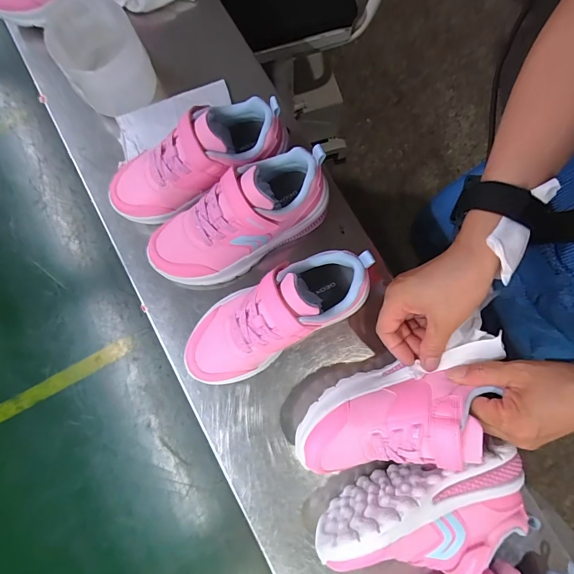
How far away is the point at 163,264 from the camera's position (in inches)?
14.53

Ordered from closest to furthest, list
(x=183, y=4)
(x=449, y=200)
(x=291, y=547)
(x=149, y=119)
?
(x=291, y=547) < (x=149, y=119) < (x=183, y=4) < (x=449, y=200)

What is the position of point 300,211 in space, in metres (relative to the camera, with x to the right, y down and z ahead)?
(0.013, -0.076, 0.358)

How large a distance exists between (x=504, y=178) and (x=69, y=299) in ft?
1.54

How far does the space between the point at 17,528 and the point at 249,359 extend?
0.32 m

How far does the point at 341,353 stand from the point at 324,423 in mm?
98

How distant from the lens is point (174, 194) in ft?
1.23

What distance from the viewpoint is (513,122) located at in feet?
0.85

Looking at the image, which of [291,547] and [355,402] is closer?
[355,402]

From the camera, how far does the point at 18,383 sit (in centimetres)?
41.7

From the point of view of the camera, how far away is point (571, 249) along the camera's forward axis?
354 millimetres

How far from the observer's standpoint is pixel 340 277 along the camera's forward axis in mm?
372

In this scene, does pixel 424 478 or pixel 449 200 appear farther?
pixel 449 200

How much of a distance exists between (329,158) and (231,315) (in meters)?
0.94

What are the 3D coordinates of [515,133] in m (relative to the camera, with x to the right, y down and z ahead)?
(0.167, -0.112, 0.259)

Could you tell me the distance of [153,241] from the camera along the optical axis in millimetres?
365

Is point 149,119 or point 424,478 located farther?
point 149,119

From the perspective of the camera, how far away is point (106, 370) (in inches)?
16.48

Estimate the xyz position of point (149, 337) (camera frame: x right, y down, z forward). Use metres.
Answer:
(-0.166, 0.061, 0.428)

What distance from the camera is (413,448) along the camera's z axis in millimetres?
291

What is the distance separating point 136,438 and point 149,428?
0.02 m

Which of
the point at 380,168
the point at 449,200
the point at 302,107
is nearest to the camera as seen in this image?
the point at 449,200

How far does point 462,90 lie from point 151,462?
1.39 m
